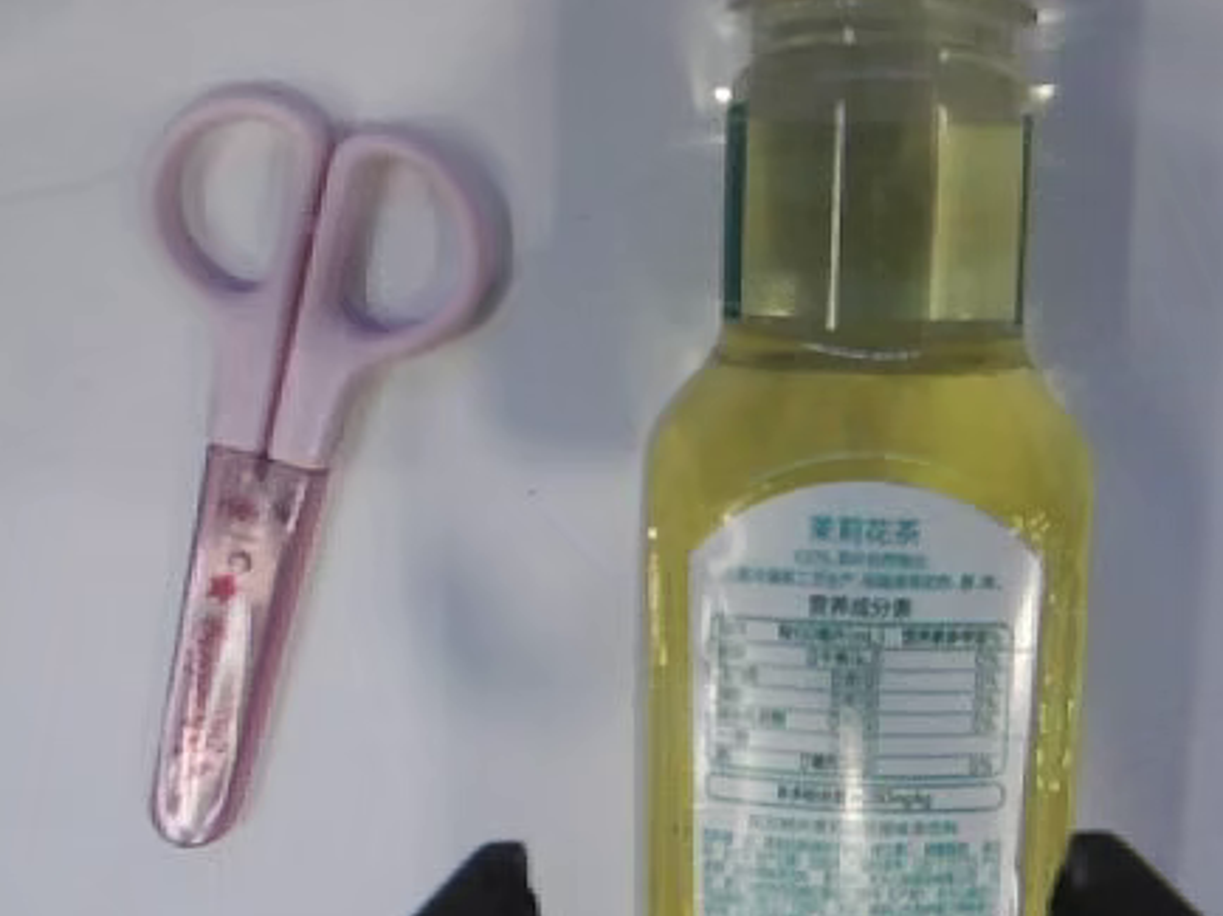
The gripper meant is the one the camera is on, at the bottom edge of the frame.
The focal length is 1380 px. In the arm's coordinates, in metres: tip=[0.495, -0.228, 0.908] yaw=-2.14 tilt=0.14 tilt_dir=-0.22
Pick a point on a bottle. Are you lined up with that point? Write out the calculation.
Bottle: at (872, 477)
Spot straight below the gripper: (799, 680)
Offset right in the image ≈ 0.008 m
Offset up in the image ≈ 0.024 m
Image right, in the arm's axes = (cos(yaw), sin(yaw)) = (cos(-2.14), sin(-2.14)) = (-0.539, -0.842)
Image up, in the arm's axes = (-sin(yaw), cos(yaw)) = (0.842, -0.539)
Move = offset right × image right + offset up × image up = 0.008 × (-0.539, -0.842) + 0.024 × (0.842, -0.539) = (0.016, -0.020) m
Target = tip + move = (0.495, -0.228) + (0.016, -0.020) = (0.511, -0.248) m
Distance to move = √(0.016² + (-0.020)²) = 0.026 m
Lined up (within 0.02 m)? 0.026 ≥ 0.02, so no
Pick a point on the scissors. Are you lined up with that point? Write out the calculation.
Scissors: at (302, 350)
Spot straight below the gripper: (799, 680)
Offset right in the image ≈ -0.080 m
Offset up in the image ≈ 0.032 m
Image right, in the arm's axes = (cos(yaw), sin(yaw)) = (cos(-2.14), sin(-2.14)) = (-0.539, -0.842)
Image up, in the arm's axes = (-sin(yaw), cos(yaw)) = (0.842, -0.539)
Move = offset right × image right + offset up × image up = -0.080 × (-0.539, -0.842) + 0.032 × (0.842, -0.539) = (0.070, 0.050) m
Target = tip + move = (0.495, -0.228) + (0.070, 0.050) = (0.565, -0.178) m
Distance to move = √(0.070² + 0.050²) = 0.086 m
Lined up (within 0.02 m)? 0.086 ≥ 0.02, so no
